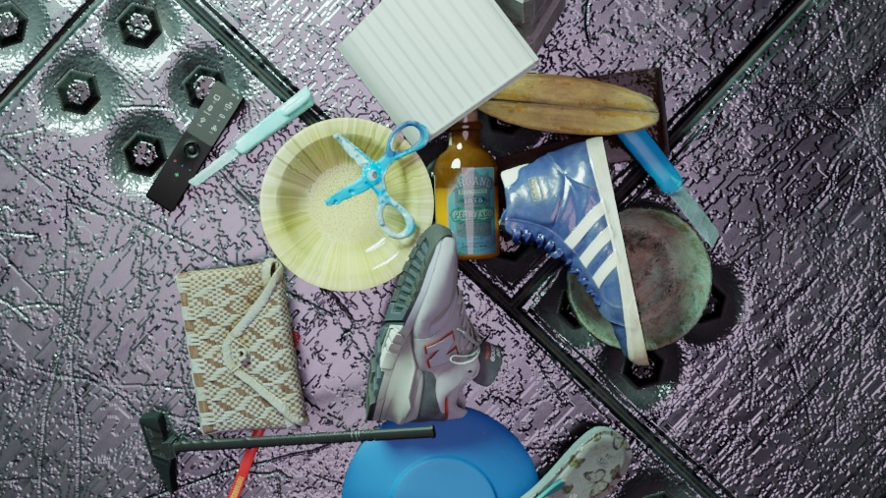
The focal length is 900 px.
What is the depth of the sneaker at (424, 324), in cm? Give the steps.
Opposite edges: (443, 226), (379, 422)
Physical span parallel to the image plane ≈ 21.7 cm
Apparent span = √((443 − 379)² + (422 − 226)²) = 206 px
Depth = focal length × physical span / apparent span = 900 × 21.7 / 206 = 94.8 cm
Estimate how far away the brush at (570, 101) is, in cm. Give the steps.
Opposite edges: (487, 101), (658, 119)
Physical span parallel to the image plane ≈ 18.1 cm
Apparent span = √((658 − 487)² + (119 − 101)²) = 172 px
Depth = focal length × physical span / apparent span = 900 × 18.1 / 172 = 94.7 cm
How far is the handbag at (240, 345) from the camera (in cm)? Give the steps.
Opposite edges: (228, 267), (254, 429)
Physical span parallel to the image plane ≈ 17.6 cm
Apparent span = √((254 − 228)² + (429 − 267)²) = 164 px
Depth = focal length × physical span / apparent span = 900 × 17.6 / 164 = 96.6 cm
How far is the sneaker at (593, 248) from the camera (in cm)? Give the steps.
Opposite edges: (591, 138), (640, 366)
Physical span parallel to the image plane ≈ 23.8 cm
Apparent span = √((640 − 591)² + (366 − 138)²) = 233 px
Depth = focal length × physical span / apparent span = 900 × 23.8 / 233 = 91.9 cm
